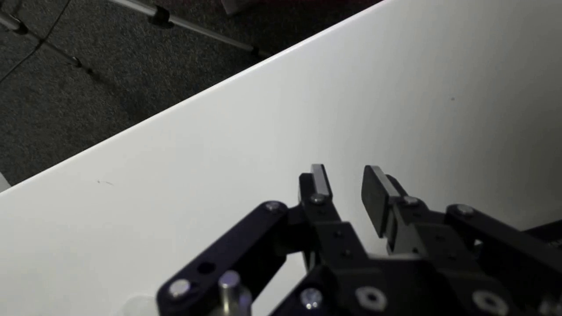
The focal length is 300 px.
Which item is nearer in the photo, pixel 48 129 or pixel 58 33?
pixel 58 33

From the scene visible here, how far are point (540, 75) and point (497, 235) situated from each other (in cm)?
26.3

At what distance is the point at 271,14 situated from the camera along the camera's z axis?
110.2 centimetres

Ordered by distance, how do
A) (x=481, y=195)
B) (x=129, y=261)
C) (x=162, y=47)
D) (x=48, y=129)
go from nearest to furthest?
(x=481, y=195) < (x=129, y=261) < (x=162, y=47) < (x=48, y=129)

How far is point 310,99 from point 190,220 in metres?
0.205

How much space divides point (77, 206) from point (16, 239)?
0.378 feet

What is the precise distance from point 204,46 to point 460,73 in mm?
1055

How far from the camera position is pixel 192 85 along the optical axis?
122.2 centimetres

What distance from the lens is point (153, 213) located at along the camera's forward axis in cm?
36.9

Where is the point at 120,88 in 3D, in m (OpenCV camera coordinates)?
(-0.652, -0.289, 1.262)

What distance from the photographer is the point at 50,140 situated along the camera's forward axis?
4.514 feet

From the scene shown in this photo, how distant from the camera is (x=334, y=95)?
30.2cm

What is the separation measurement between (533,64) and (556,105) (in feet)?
0.155

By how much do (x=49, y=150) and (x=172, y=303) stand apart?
1.666 metres

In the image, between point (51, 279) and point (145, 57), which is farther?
point (145, 57)

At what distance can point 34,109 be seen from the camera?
1341 millimetres

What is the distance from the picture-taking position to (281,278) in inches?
14.97

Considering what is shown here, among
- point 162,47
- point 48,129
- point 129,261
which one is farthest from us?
point 48,129

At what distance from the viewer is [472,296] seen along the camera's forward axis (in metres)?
0.071

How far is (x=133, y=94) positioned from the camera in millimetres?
1263

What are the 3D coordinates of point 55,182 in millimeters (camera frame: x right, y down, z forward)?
(-273, 31, 370)

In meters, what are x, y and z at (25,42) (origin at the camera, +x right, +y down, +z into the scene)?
(-1.049, -0.481, 1.259)

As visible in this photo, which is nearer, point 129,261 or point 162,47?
point 129,261
